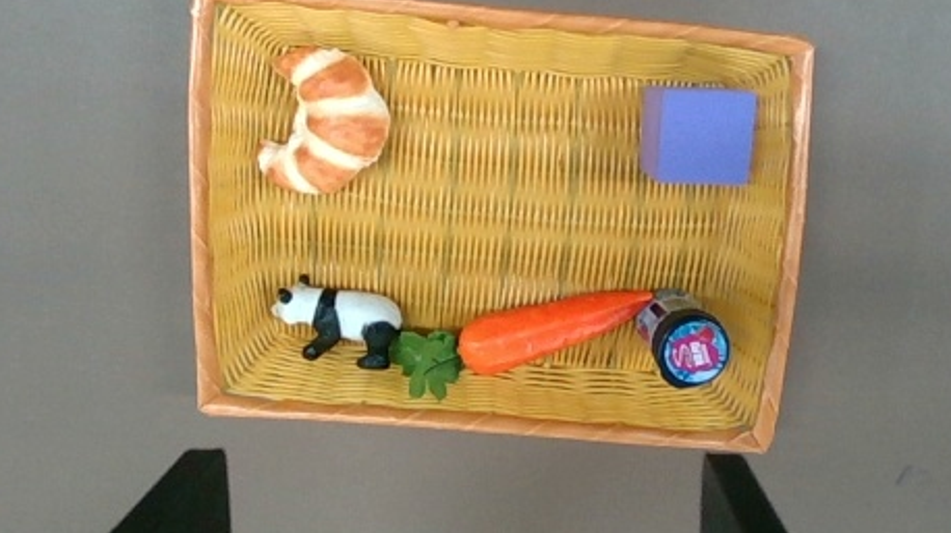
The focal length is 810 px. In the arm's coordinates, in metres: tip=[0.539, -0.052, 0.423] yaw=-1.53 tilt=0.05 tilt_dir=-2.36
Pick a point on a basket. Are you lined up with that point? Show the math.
Basket: at (505, 198)
Going straight down, the gripper lands at: (481, 210)
Error right in the picture ≈ 0.018 m
Error up in the picture ≈ 0.009 m
Picture right, in the arm's axes = (cos(yaw), sin(yaw)) = (cos(-1.53), sin(-1.53)) = (0.041, -0.999)
Picture up, in the arm's axes = (-sin(yaw), cos(yaw)) = (0.999, 0.041)
Move = error right * picture right + error up * picture up = 0.018 * (0.041, -0.999) + 0.009 * (0.999, 0.041) = (0.010, -0.018) m
Goal = tip + move = (0.539, -0.052) + (0.010, -0.018) = (0.549, -0.070) m
Distance to move = sqrt(0.010^2 + (-0.018)^2) = 0.021 m
Lined up (within 0.02 m)? 0.021 >= 0.02, so no
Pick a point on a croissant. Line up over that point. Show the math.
Croissant: at (339, 127)
Going straight down, the gripper lands at: (481, 210)
Error right in the picture ≈ -0.089 m
Error up in the picture ≈ 0.065 m
Picture right, in the arm's axes = (cos(yaw), sin(yaw)) = (cos(-1.53), sin(-1.53)) = (0.041, -0.999)
Picture up, in the arm's axes = (-sin(yaw), cos(yaw)) = (0.999, 0.041)
Move = error right * picture right + error up * picture up = -0.089 * (0.041, -0.999) + 0.065 * (0.999, 0.041) = (0.061, 0.092) m
Goal = tip + move = (0.539, -0.052) + (0.061, 0.092) = (0.600, 0.040) m
Distance to move = sqrt(0.061^2 + 0.092^2) = 0.110 m
Lined up to begin with (within 0.02 m)? 0.110 >= 0.02, so no
